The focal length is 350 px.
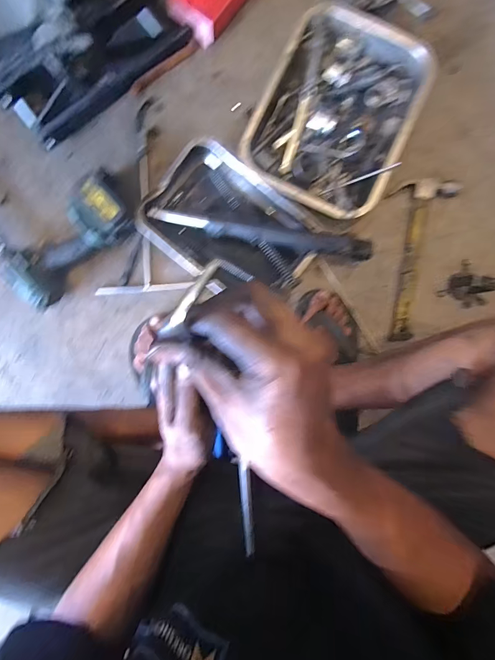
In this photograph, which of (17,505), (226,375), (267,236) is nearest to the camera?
(226,375)

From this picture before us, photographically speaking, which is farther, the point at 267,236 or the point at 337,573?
the point at 267,236

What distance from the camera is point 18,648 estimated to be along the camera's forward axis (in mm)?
295

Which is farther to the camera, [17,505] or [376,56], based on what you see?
[376,56]

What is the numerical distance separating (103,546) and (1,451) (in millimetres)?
158

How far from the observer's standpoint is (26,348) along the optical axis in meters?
0.69

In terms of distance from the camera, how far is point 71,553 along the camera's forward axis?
37.2cm

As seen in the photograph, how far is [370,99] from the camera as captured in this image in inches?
26.26

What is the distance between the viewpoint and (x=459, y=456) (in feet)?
1.10

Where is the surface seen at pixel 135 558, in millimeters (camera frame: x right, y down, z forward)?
(-107, 215, 346)

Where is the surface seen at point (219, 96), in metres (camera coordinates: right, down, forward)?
(-0.057, -0.471, 0.679)

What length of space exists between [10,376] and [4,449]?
35.4 cm

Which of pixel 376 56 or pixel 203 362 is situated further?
pixel 376 56

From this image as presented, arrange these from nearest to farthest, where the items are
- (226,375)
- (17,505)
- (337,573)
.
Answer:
1. (226,375)
2. (337,573)
3. (17,505)

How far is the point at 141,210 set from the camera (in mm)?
635

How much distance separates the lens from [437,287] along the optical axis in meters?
0.70

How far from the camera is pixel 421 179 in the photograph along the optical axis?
663 mm

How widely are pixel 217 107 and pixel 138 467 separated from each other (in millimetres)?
666

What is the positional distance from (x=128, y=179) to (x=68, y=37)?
252mm

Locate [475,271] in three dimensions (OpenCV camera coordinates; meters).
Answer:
(0.451, -0.119, 0.703)

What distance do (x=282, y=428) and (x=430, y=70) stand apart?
74.1cm

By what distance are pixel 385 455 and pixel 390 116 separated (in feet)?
2.11

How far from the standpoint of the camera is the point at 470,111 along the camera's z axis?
2.268 ft
